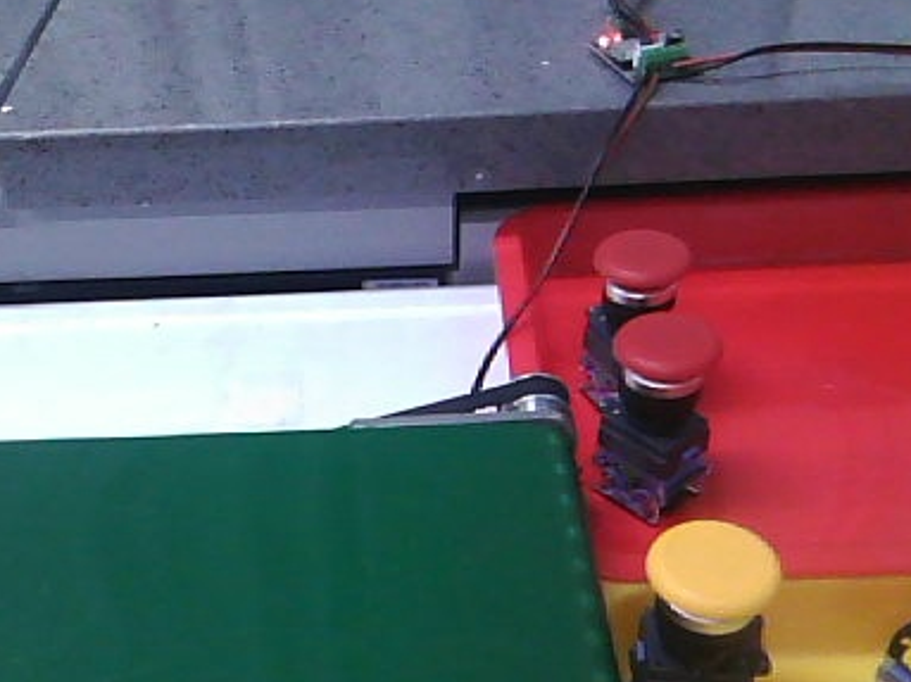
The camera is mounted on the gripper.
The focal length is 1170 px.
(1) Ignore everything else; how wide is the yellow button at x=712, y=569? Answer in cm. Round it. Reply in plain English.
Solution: To grasp the yellow button at x=712, y=569, the gripper must open about 4 centimeters.
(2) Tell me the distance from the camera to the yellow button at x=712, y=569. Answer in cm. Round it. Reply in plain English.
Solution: The camera depth at the yellow button at x=712, y=569 is 34 centimeters.
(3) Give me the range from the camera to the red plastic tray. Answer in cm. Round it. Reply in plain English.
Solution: Along the camera's viewing axis, the red plastic tray is 51 centimeters out.
